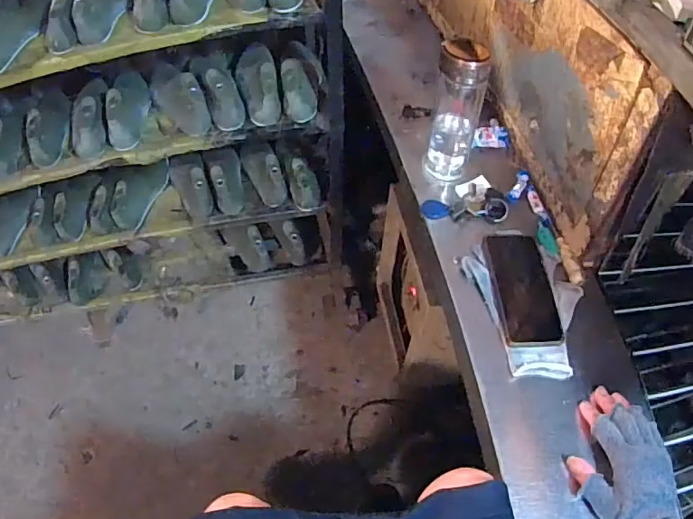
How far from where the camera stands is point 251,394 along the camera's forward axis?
128.3cm

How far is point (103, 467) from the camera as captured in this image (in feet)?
3.781

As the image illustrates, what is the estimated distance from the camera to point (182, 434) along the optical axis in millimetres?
1210

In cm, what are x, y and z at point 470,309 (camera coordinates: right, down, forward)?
(15.2, 5.8, 66.7)

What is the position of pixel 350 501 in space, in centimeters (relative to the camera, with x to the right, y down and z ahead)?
(2.1, 51.8, 112.4)

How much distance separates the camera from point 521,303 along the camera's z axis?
0.902m

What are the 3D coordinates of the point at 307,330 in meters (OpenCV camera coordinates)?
(-0.097, 0.178, 1.391)

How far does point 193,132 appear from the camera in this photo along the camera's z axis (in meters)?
0.947

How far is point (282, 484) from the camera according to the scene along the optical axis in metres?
1.152

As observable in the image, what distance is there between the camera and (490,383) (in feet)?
2.008

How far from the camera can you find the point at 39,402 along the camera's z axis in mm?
1237

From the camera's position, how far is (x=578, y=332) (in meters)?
0.649
